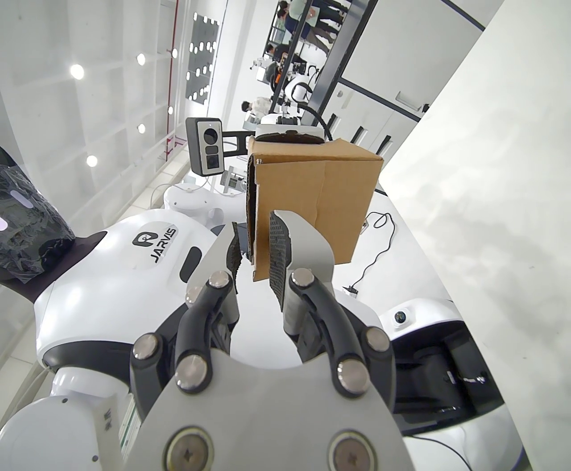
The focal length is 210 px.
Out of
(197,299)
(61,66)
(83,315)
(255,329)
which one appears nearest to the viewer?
(197,299)

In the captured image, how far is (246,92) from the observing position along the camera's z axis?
592.0cm

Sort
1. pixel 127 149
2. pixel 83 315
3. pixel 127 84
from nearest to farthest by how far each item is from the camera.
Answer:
pixel 83 315
pixel 127 84
pixel 127 149

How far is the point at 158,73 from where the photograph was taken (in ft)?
17.133

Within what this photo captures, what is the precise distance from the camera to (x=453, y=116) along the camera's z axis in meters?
0.501

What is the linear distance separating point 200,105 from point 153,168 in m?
2.330

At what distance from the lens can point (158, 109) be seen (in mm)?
5698

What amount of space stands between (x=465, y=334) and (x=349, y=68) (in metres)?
1.065

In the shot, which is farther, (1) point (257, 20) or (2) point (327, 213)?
(1) point (257, 20)

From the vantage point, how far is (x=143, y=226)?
1.149 feet

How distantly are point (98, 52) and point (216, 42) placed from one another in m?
3.092

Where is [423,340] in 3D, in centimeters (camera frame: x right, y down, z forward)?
(56.5, 44.6, 79.3)

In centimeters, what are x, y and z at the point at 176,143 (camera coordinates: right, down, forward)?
(-317.8, -259.2, 673.6)

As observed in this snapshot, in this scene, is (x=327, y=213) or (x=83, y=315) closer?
(x=327, y=213)

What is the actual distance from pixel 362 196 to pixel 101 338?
32.6 centimetres

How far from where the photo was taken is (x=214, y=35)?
17.814 feet

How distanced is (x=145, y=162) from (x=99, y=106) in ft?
6.230

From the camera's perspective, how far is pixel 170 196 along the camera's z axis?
19.54 inches

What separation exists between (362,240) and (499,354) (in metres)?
1.762

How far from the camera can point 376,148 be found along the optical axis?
1.022 m

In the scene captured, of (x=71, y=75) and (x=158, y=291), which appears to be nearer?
(x=158, y=291)

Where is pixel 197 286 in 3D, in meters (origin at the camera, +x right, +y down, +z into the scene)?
(-0.032, 0.024, 0.087)

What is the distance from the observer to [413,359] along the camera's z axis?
2.603ft
